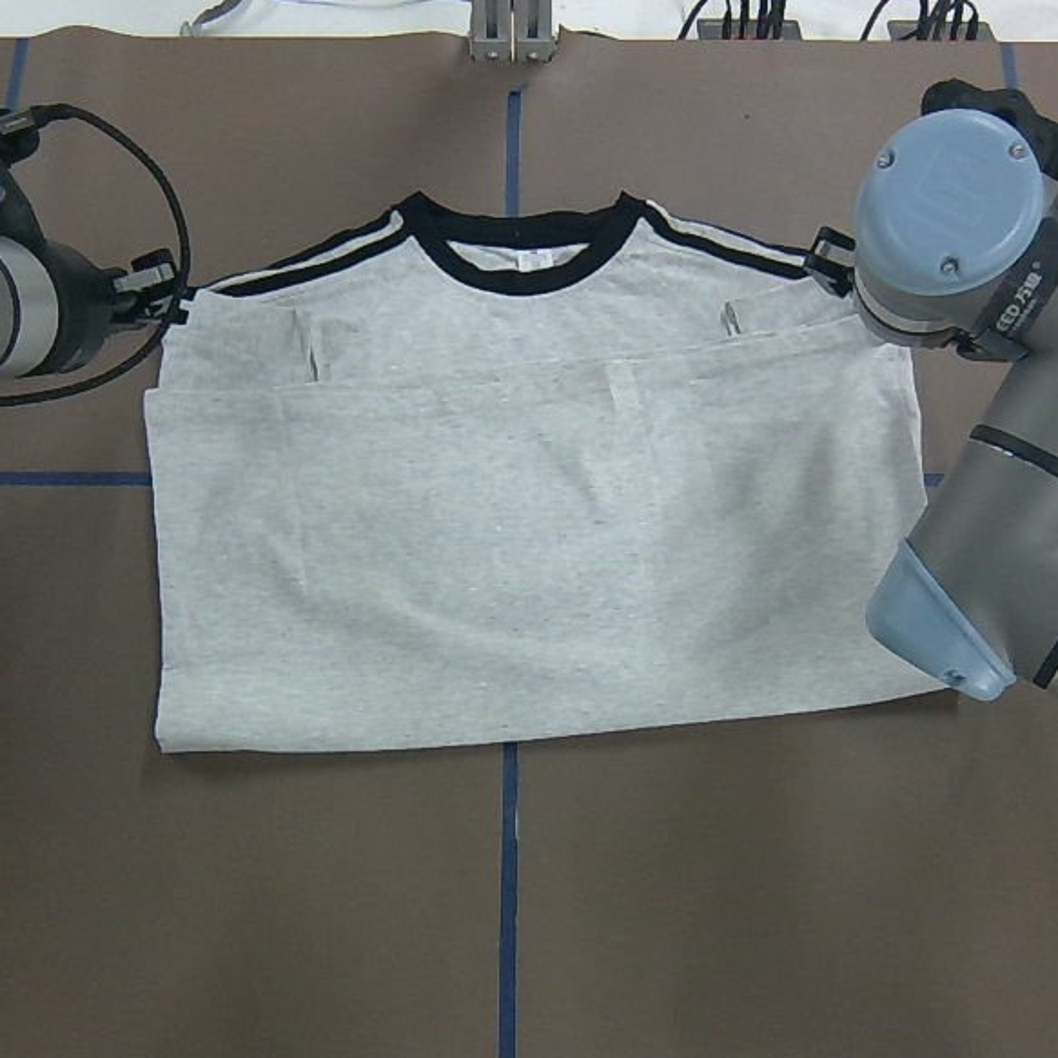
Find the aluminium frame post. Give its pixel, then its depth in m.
(509, 20), 0.992 m
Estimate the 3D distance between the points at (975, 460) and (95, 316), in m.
0.471
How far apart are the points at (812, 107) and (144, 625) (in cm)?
66.0
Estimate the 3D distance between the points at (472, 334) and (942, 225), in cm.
45.5
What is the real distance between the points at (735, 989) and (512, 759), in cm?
20.0
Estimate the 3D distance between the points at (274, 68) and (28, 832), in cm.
63.3
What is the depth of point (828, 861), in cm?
80.7
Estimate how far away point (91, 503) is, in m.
0.892
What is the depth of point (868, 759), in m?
0.829
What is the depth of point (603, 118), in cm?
101.9
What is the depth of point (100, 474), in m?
0.897
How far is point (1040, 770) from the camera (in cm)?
82.7
